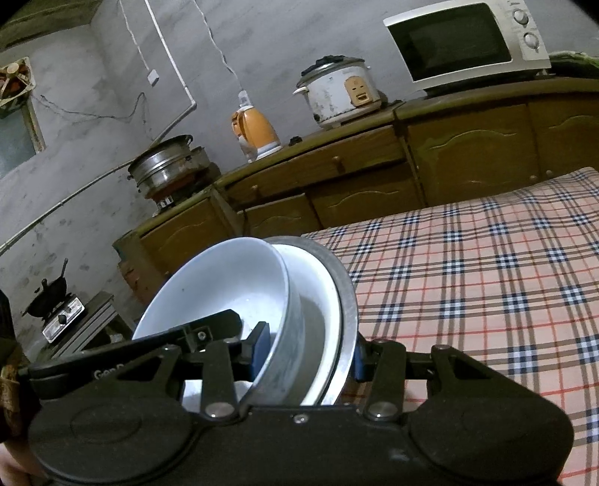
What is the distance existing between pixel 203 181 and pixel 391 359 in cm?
129.6

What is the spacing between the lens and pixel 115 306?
3.876ft

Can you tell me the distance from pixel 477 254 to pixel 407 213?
26.0 cm

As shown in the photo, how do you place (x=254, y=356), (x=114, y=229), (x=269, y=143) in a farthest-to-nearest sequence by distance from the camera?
(x=114, y=229)
(x=269, y=143)
(x=254, y=356)

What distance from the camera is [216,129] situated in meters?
1.499

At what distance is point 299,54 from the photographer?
1.044 meters

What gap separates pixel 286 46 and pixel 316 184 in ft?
2.613

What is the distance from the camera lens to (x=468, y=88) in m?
0.576

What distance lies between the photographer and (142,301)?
175.5 cm

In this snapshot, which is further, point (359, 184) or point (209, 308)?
point (359, 184)

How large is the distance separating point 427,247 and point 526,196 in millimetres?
294

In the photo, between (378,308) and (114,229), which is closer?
(378,308)

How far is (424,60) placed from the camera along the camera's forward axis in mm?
567

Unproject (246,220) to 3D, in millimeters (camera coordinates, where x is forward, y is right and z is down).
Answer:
(1136, -222, -175)

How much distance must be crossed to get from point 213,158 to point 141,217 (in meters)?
0.792

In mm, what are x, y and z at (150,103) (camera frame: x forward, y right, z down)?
(1570, -1084, -1151)

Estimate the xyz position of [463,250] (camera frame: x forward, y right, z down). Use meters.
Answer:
(0.447, 0.296, -0.022)

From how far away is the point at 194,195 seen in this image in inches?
43.04

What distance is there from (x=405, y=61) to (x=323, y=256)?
0.775m

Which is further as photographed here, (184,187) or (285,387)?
(184,187)

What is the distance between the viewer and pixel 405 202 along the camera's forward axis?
79.5 centimetres

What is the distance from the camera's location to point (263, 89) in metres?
1.227

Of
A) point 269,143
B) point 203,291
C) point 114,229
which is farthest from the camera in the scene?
point 114,229
